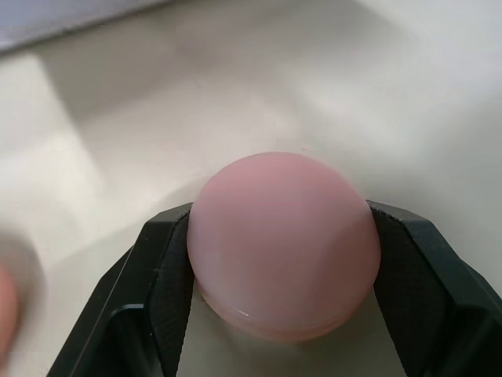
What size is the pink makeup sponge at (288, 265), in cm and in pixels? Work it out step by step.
Actual size: about 5.4 cm
Edge pixels: (256, 155), (310, 338)
Size in the image = sqrt((310 - 256)^2 + (338 - 155)^2) = 191 px
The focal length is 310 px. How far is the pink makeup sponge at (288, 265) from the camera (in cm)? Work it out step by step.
Distance = focal length * actual size / size in the image = 310 * 5.4 / 191 = 8.8 cm
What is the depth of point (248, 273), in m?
0.08
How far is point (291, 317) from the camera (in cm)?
7.2
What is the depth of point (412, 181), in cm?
11.2
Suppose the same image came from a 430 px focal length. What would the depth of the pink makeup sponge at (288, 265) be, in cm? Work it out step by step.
Distance = focal length * actual size / size in the image = 430 * 5.4 / 191 = 12.2 cm
